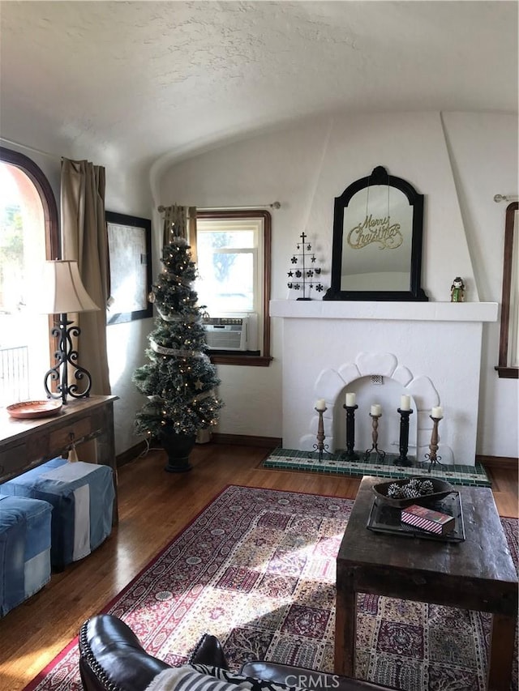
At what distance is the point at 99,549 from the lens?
10.4 feet

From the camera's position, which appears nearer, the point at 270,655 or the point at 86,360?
the point at 270,655

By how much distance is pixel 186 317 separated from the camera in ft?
14.3

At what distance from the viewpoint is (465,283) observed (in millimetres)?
4434

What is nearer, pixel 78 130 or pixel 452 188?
pixel 78 130

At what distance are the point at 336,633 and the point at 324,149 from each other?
382 cm

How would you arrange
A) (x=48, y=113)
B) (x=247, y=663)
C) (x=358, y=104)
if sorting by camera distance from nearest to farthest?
(x=247, y=663), (x=48, y=113), (x=358, y=104)

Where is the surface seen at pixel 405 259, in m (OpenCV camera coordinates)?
(1.21, -0.71, 4.55)

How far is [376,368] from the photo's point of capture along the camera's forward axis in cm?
464

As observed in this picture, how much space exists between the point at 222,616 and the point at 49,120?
3.02 meters

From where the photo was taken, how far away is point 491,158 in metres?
4.39

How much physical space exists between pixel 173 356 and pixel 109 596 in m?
1.97

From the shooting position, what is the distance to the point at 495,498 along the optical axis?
13.1 feet

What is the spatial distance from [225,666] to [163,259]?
3321 mm

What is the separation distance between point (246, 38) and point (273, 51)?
0.23m

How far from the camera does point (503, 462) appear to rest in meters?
4.60

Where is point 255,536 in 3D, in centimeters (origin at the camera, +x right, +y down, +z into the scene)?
(-3, 117, 334)

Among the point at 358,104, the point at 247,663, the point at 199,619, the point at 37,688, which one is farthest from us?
the point at 358,104

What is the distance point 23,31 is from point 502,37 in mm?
2385

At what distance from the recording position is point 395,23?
8.96 feet

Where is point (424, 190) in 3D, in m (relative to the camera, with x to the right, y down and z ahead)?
(1.35, -1.27, 4.49)

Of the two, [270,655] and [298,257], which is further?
[298,257]

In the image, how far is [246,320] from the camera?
5.10 metres
